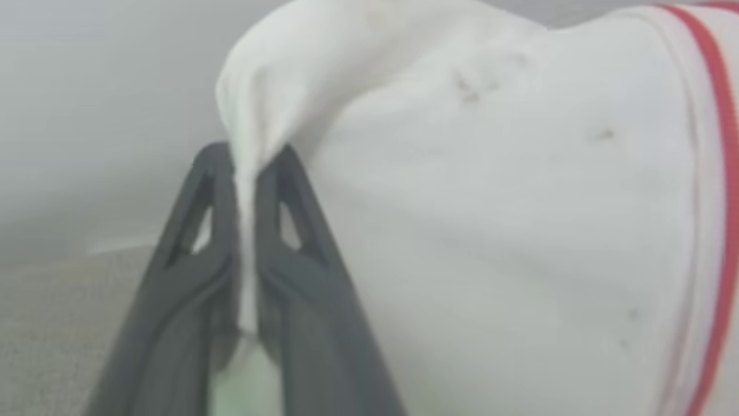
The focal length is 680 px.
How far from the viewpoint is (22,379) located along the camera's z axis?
363mm

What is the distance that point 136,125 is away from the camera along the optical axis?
0.520 meters

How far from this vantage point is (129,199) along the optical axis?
587 millimetres

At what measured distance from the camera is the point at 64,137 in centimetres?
52.2

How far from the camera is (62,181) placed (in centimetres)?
56.1

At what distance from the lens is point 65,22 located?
17.30 inches
